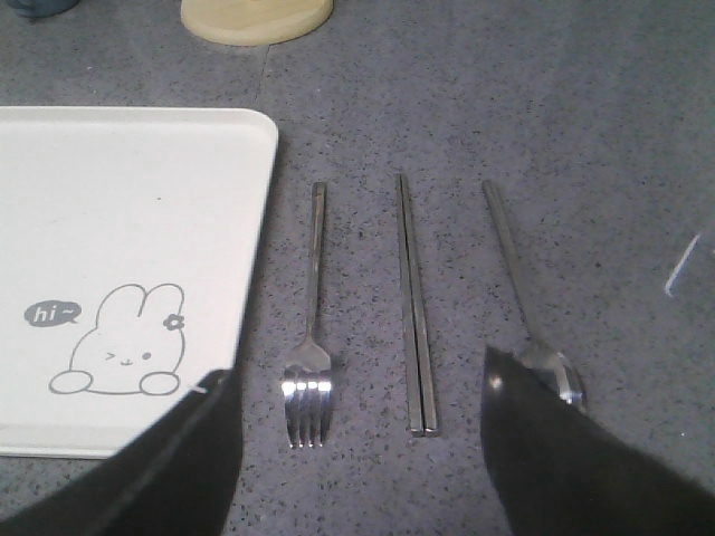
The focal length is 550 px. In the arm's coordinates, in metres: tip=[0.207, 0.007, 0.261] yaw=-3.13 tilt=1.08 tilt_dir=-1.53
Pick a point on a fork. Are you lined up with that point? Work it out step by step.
Fork: at (307, 357)
Going straight down, the gripper lands: below the picture
Gap right in the picture: about -0.039 m
Gap up in the picture: about 0.098 m
Picture right, in the arm's axes = (cos(yaw), sin(yaw)) = (cos(-3.13), sin(-3.13)) = (-1.000, -0.012)
Picture up, in the arm's axes = (-sin(yaw), cos(yaw)) = (0.012, -1.000)
Move = gap right * picture right + gap up * picture up = -0.039 * (-1.000, -0.012) + 0.098 * (0.012, -1.000) = (0.040, -0.098) m
Goal = tip + move = (0.207, 0.007) + (0.040, -0.098) = (0.247, -0.091) m
Distance to move = sqrt(0.040^2 + (-0.098)^2) = 0.106 m
Lined up (within 0.02 m)? 0.106 >= 0.02, so no
